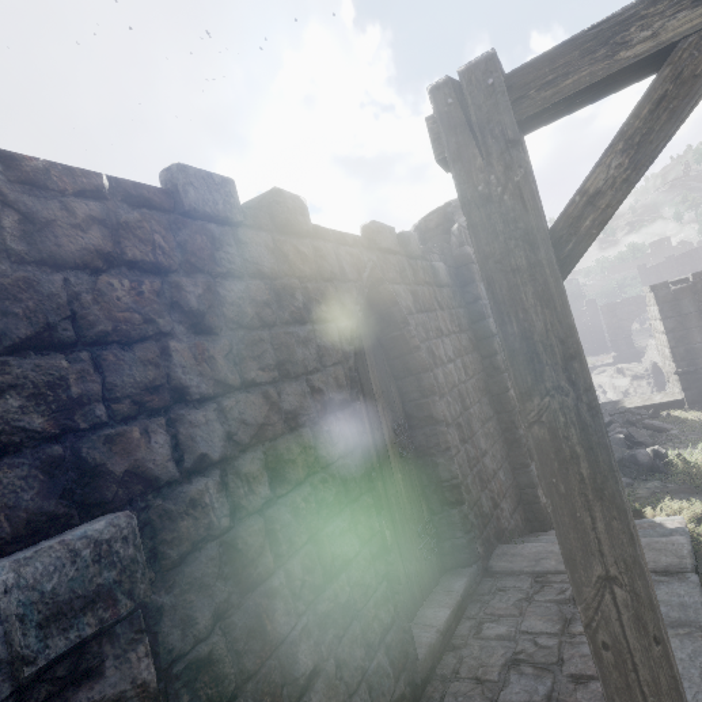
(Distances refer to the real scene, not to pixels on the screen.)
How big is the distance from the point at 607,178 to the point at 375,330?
13.3 feet

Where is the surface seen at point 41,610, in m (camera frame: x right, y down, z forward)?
(-1.10, 0.92, 1.50)

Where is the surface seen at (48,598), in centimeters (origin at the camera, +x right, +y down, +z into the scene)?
(-109, 89, 152)

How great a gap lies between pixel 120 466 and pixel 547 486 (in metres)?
2.01

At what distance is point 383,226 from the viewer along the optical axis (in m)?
5.61

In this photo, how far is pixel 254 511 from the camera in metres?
2.86

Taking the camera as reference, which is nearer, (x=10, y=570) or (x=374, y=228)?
(x=10, y=570)

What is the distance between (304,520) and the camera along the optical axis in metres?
3.28

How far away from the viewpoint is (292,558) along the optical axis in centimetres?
306

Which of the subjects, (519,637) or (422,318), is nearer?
(519,637)

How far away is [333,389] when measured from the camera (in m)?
4.00

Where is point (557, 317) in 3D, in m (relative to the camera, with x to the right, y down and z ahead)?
(0.80, -0.13, 1.71)

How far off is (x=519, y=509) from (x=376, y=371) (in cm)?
446

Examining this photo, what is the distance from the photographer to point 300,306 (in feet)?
12.6

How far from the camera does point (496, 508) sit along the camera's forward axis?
693 centimetres

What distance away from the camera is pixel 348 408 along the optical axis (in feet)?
13.6

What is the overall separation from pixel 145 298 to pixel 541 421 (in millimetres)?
2212

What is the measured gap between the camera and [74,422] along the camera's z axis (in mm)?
2016

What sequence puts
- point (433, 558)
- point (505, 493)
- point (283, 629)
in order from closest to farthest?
point (283, 629) → point (433, 558) → point (505, 493)

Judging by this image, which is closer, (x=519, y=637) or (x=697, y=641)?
(x=697, y=641)

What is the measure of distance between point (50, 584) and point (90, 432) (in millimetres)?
722

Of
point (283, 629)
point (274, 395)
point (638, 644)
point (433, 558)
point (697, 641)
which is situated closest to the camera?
point (638, 644)

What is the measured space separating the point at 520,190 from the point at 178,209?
218 centimetres
